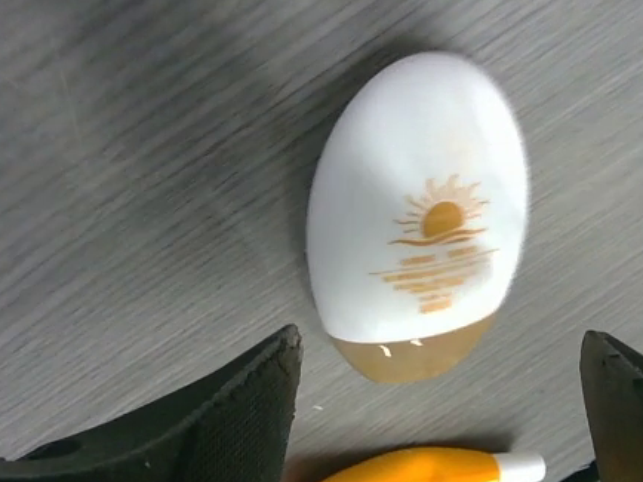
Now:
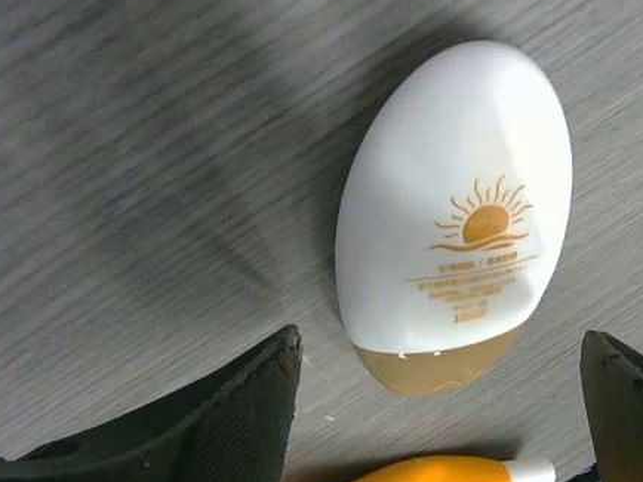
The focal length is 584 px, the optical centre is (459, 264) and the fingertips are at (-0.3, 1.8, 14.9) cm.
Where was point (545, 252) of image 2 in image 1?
[505, 246]
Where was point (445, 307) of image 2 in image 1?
[410, 298]
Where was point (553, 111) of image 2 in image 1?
[501, 115]
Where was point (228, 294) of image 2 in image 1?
[213, 288]
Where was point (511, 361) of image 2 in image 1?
[495, 355]
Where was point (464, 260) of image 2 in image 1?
[425, 253]
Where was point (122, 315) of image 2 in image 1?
[116, 306]
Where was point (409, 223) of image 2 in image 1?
[371, 221]
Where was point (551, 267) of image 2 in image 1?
[513, 261]
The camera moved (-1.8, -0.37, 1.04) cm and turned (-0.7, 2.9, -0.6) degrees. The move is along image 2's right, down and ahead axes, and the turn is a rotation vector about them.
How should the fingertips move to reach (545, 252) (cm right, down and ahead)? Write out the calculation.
Same point in image 1: (505, 246)
Lens distortion: small
Without the rotation = (505, 246) rotated by (0.7, -2.9, 0.6) degrees = (476, 239)
Disparity in x = 476 − 545 = -69 px
Pixels from centre = 476 − 459 = 17 px
Depth = (focal length × move right − pixels from centre × move ahead) / disparity = (584 × (-1.8) − 17 × 1.04) / (-69) = (-1051.2 − 17.68) / (-69) = -1068.88 / (-69) = 15.5 cm
Right of the camera = (x − centre x) × depth / focal length = (545 − 459) × 15.5 / 584 = 2.3 cm
Down from the camera = (y − centre y) × depth / focal length = (252 − 264) × 15.5 / 584 = -0.3 cm
Offset = (right, down, depth) − fingertips = (2.3, -0.3, 15.5) − (-0.3, 1.8, 14.9) = (2.6, -2.1, 0.6) cm
Would closing now pinch that exact spot? no
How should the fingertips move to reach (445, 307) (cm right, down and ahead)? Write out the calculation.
Same point in image 1: (410, 298)
Lens distortion: small
Without the rotation = (410, 298) rotated by (0.7, -2.9, 0.6) degrees = (380, 290)
Disparity in x = 380 − 445 = -65 px
Pixels from centre = 380 − 459 = -79 px
Depth = (focal length × move right − pixels from centre × move ahead) / disparity = (584 × (-1.8) − (-79) × 1.04) / (-65) = (-1051.2 − (-82.16)) / (-65) = -969.04 / (-65) = 14.9 cm
Right of the camera = (x − centre x) × depth / focal length = (445 − 459) × 14.9 / 584 = -0.4 cm
Down from the camera = (y − centre y) × depth / focal length = (307 − 264) × 14.9 / 584 = 1.1 cm
Offset = (right, down, depth) − fingertips = (-0.4, 1.1, 14.9) − (-0.3, 1.8, 14.9) = (-0.1, -0.7, 0.0) cm
Would closing now pinch that exact spot? maybe
